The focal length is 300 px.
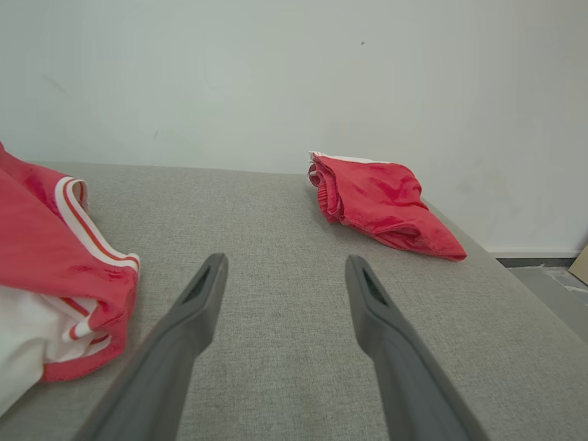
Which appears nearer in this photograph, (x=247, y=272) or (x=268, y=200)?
(x=247, y=272)

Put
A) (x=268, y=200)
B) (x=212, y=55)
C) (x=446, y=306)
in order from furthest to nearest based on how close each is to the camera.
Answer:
(x=212, y=55), (x=268, y=200), (x=446, y=306)

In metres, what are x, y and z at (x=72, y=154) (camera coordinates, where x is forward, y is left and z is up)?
(0.564, 0.429, 0.128)

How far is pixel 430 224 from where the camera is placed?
0.992ft

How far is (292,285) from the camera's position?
0.242m

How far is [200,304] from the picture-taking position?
0.081 metres

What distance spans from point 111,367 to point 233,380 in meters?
0.069

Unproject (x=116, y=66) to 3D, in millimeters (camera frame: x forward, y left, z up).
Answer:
(503, 306, 266)

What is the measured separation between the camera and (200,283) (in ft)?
0.301

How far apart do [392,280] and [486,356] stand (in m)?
0.087

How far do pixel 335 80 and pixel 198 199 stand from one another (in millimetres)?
387

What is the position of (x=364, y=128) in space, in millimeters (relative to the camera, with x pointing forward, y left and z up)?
(632, -148, 194)

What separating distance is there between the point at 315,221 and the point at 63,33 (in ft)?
1.707

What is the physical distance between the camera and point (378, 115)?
0.622 meters

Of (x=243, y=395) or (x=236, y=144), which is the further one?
(x=236, y=144)

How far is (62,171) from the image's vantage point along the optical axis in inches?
14.13

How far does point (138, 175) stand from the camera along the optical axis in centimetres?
37.4

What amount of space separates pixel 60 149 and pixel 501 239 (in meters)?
1.138

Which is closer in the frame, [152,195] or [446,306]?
[446,306]

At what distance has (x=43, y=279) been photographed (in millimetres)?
159

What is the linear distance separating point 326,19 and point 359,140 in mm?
237

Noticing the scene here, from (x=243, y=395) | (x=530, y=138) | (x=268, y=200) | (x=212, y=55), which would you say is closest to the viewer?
(x=243, y=395)

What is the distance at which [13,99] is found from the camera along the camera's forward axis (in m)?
0.499
